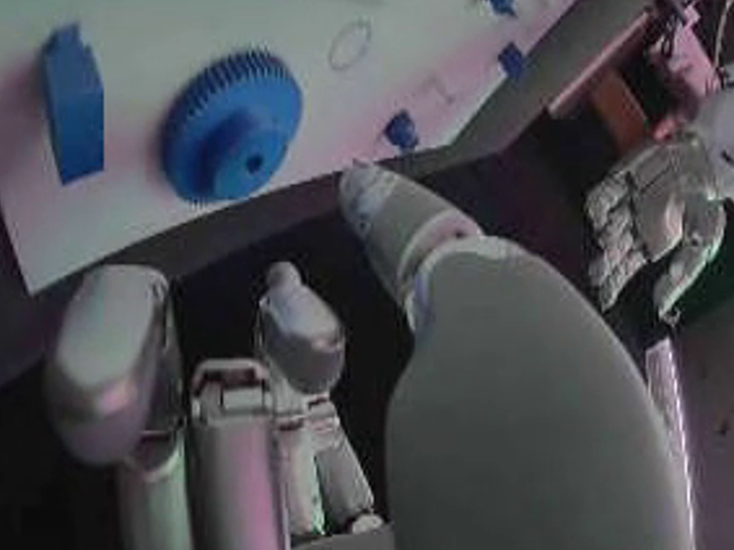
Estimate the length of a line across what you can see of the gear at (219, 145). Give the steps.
Actual size ~ 5.7 cm
Edge pixels: (184, 199), (276, 61)
Size in the image = sqrt((276 - 184)**2 + (199 - 61)**2) = 166 px
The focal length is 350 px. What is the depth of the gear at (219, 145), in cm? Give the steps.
Distance from the camera = focal length * actual size / size in the image = 350 * 5.7 / 166 = 12.0 cm
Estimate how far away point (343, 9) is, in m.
0.116
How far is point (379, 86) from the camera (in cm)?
18.7
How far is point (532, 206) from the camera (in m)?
1.671
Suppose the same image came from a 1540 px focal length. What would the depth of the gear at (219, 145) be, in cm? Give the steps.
Distance from the camera = focal length * actual size / size in the image = 1540 * 5.7 / 166 = 52.9 cm
